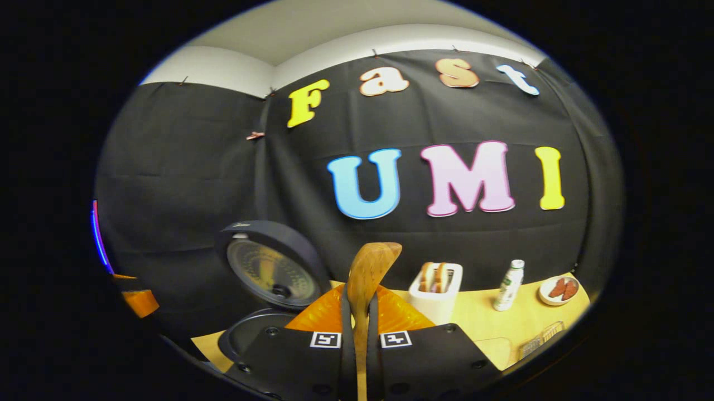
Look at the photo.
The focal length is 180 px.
> What's the depth of the holder at column 438, row 292 in this frame in centimetres? A rough figure will do.
36
> Looking at this photo, what's the depth of the spoon at column 368, row 267 in centimetres? A rough figure will do.
11
> Is it the case that point column 483, row 163 is closer to the camera than point column 364, row 145?
Yes
> Point column 469, row 191 is how far from the camera in centimetres? A rough figure will do.
60
> Please compute the straight-line distance between the spoon at column 368, row 267 and point column 414, row 331. I need it in centimetres. A rough figure will do.
5
